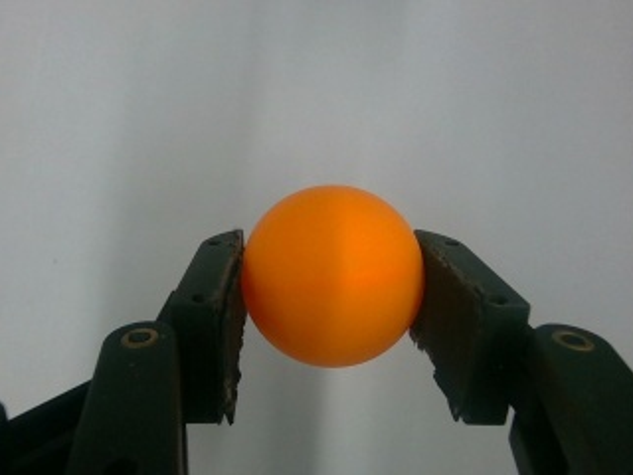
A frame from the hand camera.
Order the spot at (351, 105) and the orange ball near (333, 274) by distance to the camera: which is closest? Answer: Between the spot at (351, 105) and the orange ball near (333, 274), the one more in the foreground is the orange ball near (333, 274).
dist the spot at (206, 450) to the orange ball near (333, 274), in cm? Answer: The estimated distance from the orange ball near (333, 274) to the spot at (206, 450) is 15 cm.
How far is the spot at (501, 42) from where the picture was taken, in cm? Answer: The spot at (501, 42) is at a depth of 20 cm.
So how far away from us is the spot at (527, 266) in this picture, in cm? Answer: Looking through the camera, the spot at (527, 266) is about 18 cm away.
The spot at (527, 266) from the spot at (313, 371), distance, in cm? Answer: In the real scene, the spot at (527, 266) and the spot at (313, 371) are separated by 10 cm, point to point.
